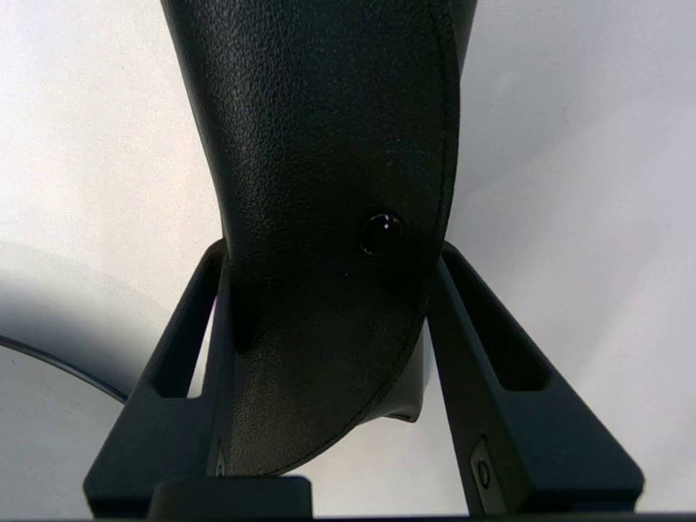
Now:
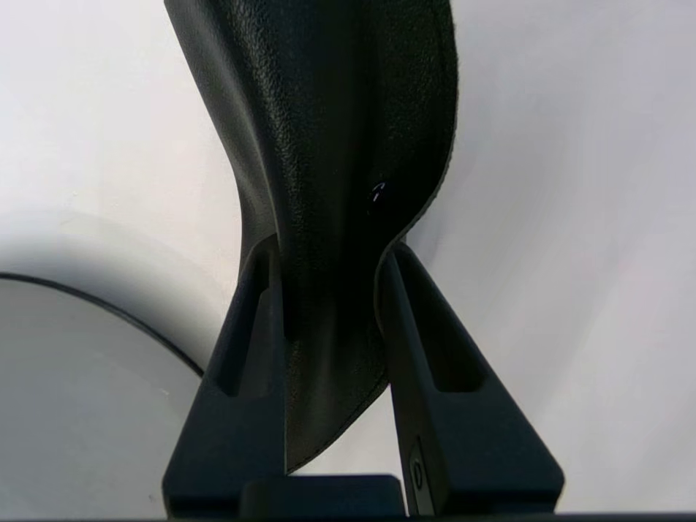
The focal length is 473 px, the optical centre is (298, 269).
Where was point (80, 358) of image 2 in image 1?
[30, 404]
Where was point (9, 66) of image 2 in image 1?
out of view
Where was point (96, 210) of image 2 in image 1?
[28, 239]
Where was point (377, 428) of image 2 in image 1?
[375, 469]
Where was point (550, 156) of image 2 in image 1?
[583, 164]
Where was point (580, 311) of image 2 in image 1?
[612, 344]
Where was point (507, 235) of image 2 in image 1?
[526, 260]
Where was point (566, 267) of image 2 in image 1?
[597, 295]
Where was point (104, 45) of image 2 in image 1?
[9, 37]
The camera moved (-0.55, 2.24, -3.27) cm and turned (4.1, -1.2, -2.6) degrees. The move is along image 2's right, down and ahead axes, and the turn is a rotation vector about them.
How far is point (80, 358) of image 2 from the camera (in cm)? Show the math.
Match in image 1: (30, 404)
Lens distortion: small
Corrected for the turn = (30, 404) rotated by (-4.1, 1.2, 2.6) degrees = (30, 427)
Shift in y = 427 - 358 = 69 px
Pixels from centre = 427 - 269 = 158 px
Depth = (focal length · move down - pixels from centre · move ahead) / shift = (473 · 2.24 - 158 · (-3.27)) / 69 = (1059.52 - (-516.66)) / 69 = 1576.18 / 69 = 22.8 cm
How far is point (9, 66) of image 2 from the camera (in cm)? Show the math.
Match in image 1: out of view, so can't triangulate
Depth by eye ≈ 18.2 cm
